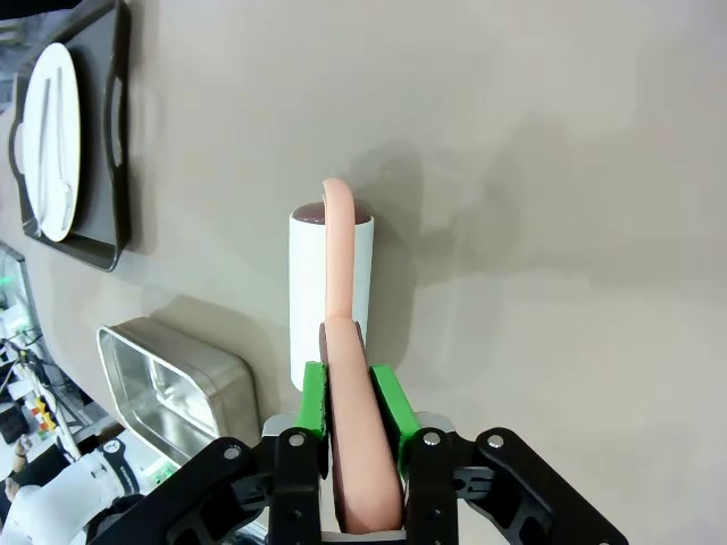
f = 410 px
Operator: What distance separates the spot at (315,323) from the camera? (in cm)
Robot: 19.8 centimeters
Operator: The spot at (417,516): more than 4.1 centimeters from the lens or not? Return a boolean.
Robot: true
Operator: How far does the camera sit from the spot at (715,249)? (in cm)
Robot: 14.2 centimeters
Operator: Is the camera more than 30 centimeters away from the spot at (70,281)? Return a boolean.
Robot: true
